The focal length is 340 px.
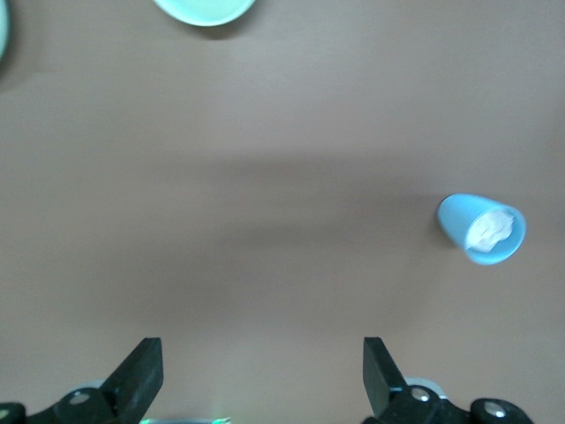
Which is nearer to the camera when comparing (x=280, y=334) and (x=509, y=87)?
(x=509, y=87)

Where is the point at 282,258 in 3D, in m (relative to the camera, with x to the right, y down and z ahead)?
(-0.005, 0.067, 0.544)

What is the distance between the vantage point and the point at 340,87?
0.461 meters

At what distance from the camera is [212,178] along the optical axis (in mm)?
495

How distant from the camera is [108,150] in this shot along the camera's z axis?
0.475 metres

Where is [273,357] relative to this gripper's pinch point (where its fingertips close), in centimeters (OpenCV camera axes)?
(-1.1, 19.1, 44.6)

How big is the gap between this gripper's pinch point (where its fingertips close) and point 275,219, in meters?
0.361

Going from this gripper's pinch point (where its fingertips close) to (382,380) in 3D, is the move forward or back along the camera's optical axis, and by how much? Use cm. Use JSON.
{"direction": "back", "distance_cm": 4.7}

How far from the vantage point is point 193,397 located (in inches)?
24.97

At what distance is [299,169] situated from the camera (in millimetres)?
496

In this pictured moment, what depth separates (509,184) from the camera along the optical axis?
51.9cm

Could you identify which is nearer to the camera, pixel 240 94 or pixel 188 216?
pixel 240 94

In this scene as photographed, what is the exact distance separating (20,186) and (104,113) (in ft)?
0.553

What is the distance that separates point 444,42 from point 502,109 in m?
0.129

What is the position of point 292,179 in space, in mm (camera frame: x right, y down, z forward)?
(11, -53, 501)

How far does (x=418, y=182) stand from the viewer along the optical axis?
512 mm

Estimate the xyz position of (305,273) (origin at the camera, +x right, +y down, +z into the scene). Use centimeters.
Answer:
(3.3, 9.3, 55.5)

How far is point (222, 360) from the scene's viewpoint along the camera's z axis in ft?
1.993

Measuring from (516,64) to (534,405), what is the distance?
65.1 cm

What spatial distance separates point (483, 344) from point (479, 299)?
4.05 inches

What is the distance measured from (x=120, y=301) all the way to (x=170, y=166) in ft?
0.810

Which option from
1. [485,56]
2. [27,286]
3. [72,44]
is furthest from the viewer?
[27,286]

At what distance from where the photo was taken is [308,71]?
45.2cm

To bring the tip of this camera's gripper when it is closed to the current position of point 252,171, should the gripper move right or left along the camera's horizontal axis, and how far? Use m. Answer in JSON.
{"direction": "left", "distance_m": 0.038}

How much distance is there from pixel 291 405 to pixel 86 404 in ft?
2.086

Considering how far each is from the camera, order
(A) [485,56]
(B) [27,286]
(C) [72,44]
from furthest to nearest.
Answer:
(B) [27,286] → (A) [485,56] → (C) [72,44]

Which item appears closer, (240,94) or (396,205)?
(240,94)
